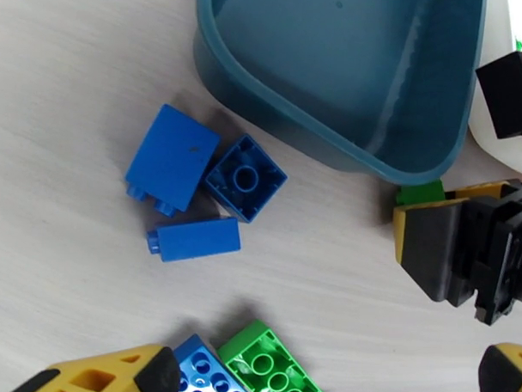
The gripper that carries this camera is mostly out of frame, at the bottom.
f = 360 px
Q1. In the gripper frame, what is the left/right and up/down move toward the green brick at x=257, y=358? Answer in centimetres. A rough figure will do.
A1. 3 cm to the left and 8 cm down.

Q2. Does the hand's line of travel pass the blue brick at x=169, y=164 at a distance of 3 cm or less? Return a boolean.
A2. False

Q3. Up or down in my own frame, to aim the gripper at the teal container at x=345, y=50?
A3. Up.

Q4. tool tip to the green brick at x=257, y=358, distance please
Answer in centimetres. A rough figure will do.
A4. 11 cm.

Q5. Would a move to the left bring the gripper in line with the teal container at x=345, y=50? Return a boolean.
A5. False

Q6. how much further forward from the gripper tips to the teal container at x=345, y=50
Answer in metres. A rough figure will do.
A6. 0.20 m.

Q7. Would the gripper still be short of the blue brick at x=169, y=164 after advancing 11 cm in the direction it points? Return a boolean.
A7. False

